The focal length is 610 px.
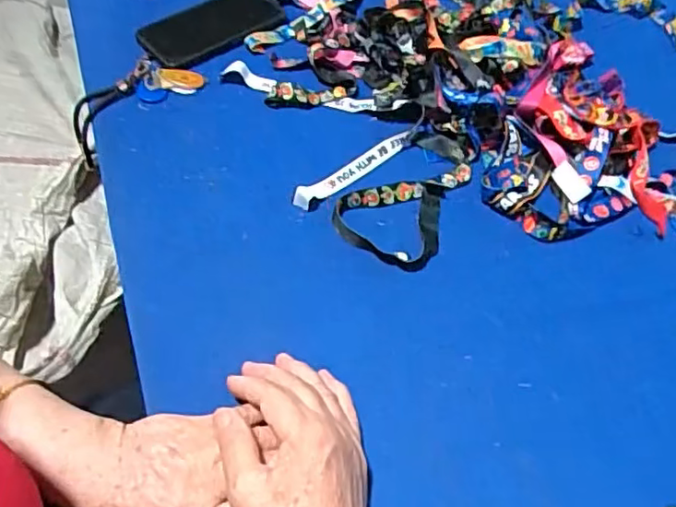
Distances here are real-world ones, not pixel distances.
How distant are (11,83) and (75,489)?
101.4cm

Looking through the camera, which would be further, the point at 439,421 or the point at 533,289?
the point at 533,289

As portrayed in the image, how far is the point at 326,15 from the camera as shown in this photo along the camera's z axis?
717 mm

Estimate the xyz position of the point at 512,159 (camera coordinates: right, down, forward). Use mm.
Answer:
(176, -95, 614)

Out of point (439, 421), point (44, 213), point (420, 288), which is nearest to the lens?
point (439, 421)

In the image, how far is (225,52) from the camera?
670 mm

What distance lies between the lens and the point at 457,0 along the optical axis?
0.78 metres

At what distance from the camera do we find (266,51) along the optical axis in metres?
0.68

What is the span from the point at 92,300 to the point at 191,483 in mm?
553

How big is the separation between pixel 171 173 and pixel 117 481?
0.29 meters

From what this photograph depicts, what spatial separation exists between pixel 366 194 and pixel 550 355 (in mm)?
214

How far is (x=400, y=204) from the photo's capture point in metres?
0.58

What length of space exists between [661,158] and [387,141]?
0.31m

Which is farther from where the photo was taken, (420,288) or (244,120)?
(244,120)

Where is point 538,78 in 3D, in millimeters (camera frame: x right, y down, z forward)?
(215, -188, 649)

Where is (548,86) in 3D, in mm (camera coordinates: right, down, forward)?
(229, -182, 658)

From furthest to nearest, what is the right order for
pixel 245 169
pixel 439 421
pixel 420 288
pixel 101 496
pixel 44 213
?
pixel 44 213 → pixel 245 169 → pixel 420 288 → pixel 439 421 → pixel 101 496

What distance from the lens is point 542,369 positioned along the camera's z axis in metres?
0.51

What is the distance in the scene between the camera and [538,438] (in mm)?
472

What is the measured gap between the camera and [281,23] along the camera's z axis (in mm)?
714

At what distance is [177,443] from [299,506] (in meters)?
0.10

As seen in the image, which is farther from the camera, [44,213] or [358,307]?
[44,213]

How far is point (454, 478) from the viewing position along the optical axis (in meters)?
0.45
